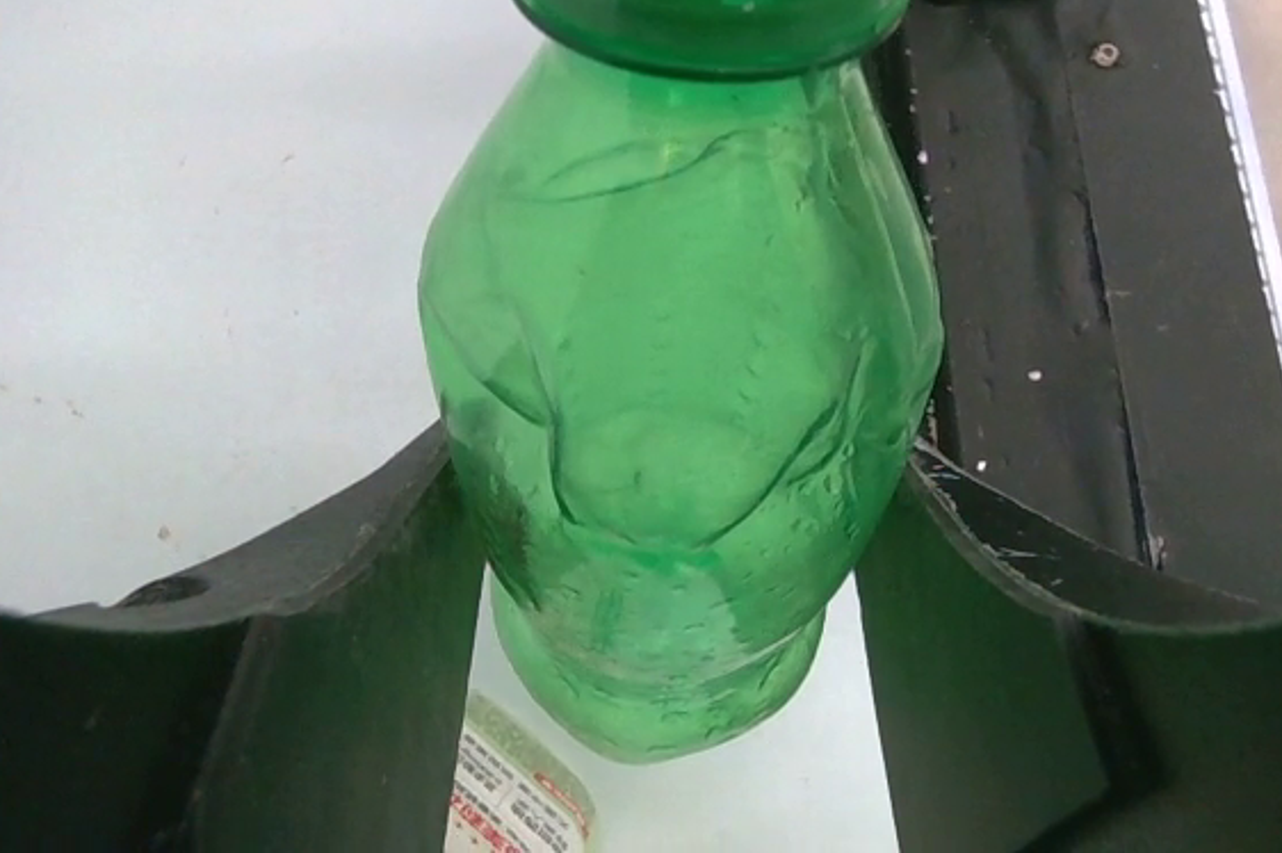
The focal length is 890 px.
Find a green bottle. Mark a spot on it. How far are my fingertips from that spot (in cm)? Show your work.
Where the fingertips would meet: at (674, 418), depth ≈ 14.9 cm
Green bottle: at (680, 315), depth ≈ 8.2 cm
Ahead = object depth - fingertip depth = 8.2 - 14.9 = -6.7 cm
Right of the fingertips ≈ 0.1 cm
Down from the fingertips ≈ -1.7 cm
Distance = sqrt(ahead^2 + right^2 + down^2) = sqrt((-6.7)^2 + 0.1^2 + (-1.7)^2) = 6.9 cm
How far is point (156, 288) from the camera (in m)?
0.332
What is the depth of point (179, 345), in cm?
32.7
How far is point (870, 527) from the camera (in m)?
0.107
